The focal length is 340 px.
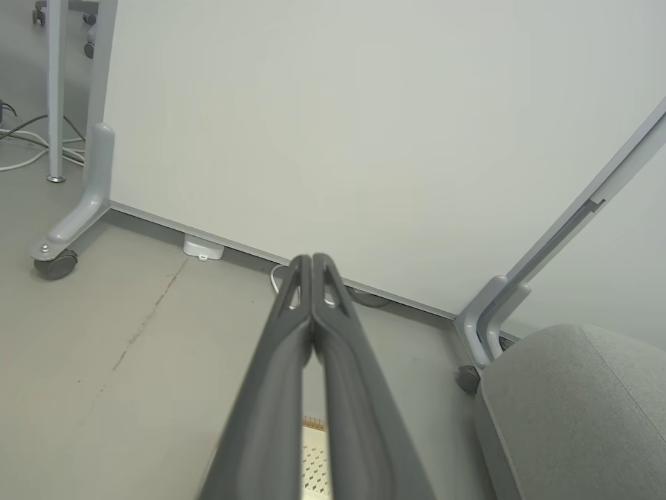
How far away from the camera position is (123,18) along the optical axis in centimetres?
52.6

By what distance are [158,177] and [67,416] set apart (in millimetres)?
451

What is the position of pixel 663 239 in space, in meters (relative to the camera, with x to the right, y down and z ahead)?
(0.796, -0.025, 0.802)

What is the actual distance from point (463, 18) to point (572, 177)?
16.04 inches

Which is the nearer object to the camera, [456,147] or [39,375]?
[39,375]

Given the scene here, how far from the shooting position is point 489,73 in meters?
0.593

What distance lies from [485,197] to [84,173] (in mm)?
848

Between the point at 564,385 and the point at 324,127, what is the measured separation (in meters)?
0.601

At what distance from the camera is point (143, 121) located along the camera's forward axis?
0.625 metres

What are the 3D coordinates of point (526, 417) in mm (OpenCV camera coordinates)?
(326, 282, 577)

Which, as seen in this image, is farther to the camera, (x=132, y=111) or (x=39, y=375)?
(x=132, y=111)

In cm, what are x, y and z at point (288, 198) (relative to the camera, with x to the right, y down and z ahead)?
(-9.4, -11.2, 72.5)

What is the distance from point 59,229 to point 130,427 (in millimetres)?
384

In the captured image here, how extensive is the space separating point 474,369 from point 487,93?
2.081 ft

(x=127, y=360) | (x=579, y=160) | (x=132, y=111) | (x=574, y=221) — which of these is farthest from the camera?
(x=574, y=221)

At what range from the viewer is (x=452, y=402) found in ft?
2.614

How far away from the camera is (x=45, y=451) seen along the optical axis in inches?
16.54

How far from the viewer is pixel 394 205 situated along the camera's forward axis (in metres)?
0.742

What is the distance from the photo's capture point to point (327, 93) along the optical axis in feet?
1.987

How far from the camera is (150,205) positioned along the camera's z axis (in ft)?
2.389

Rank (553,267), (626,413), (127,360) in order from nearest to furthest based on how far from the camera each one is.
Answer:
1. (626,413)
2. (127,360)
3. (553,267)

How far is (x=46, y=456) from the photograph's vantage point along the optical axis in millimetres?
416

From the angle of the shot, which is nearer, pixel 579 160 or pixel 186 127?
pixel 186 127
